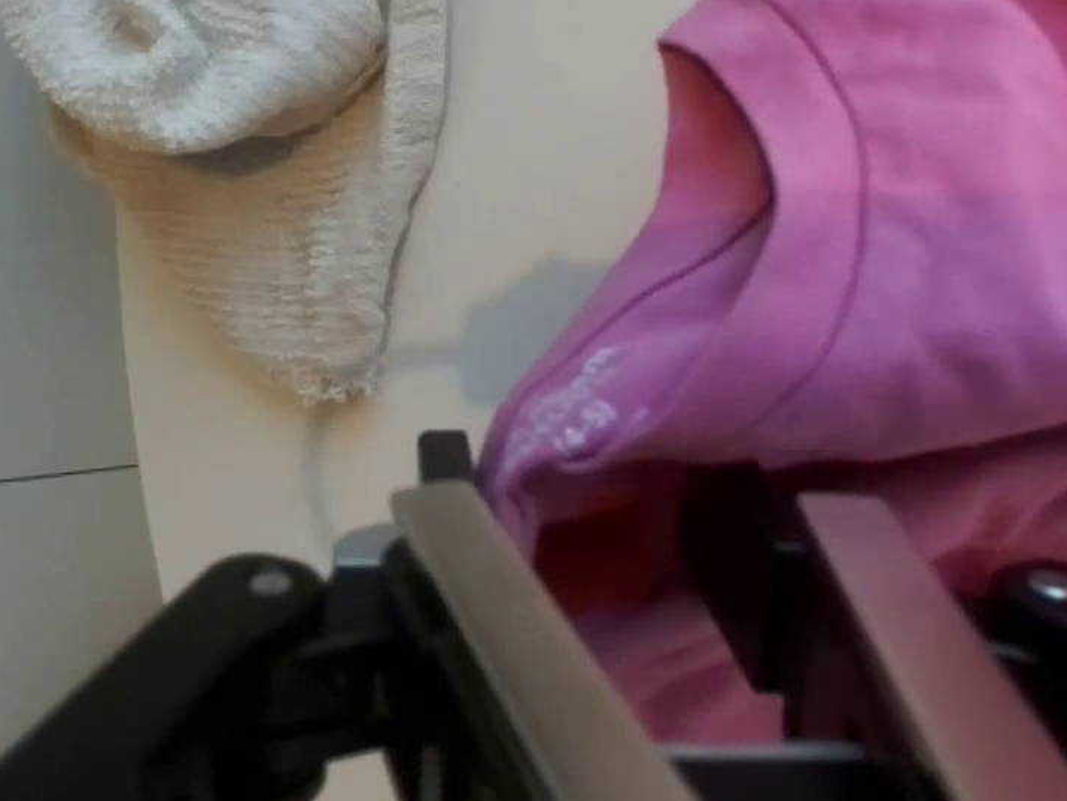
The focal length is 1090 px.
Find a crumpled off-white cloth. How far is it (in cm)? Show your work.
Position in the image: (228, 17)
Endpoints: (51, 105), (443, 105)
Apparent span = 443 - 51 = 392 px
True span: about 10.9 cm
Distance = focal length * true span / apparent span = 1090 * 10.9 / 392 = 30.3 cm
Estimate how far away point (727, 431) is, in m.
0.14
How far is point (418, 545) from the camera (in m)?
0.12
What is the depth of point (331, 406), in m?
0.34
